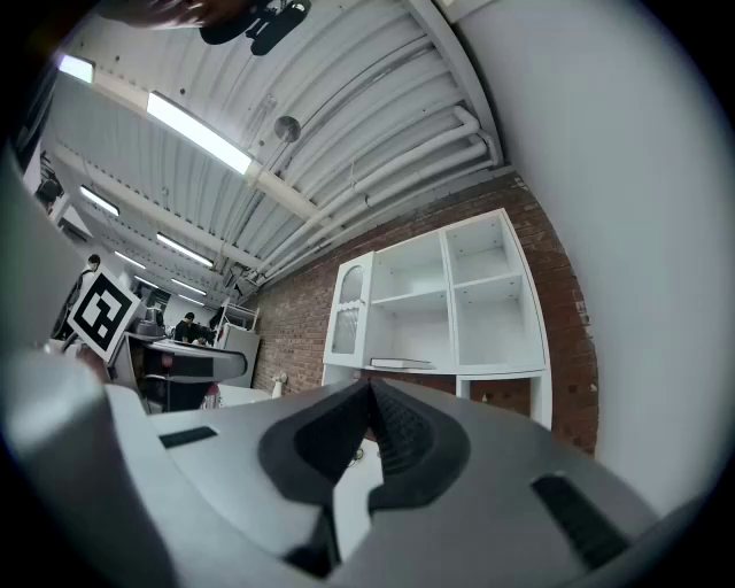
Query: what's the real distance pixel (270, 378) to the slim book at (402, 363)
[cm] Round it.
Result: approx 215 centimetres
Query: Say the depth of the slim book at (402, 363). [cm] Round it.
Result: The slim book at (402, 363) sits about 63 centimetres away.
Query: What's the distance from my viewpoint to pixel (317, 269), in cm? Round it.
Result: Approximately 216 centimetres.
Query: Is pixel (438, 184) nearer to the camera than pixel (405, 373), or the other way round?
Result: Looks like pixel (405, 373).
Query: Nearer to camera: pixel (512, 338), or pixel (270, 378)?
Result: Pixel (512, 338) is nearer.
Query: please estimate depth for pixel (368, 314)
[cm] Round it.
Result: Pixel (368, 314) sits about 86 centimetres away.
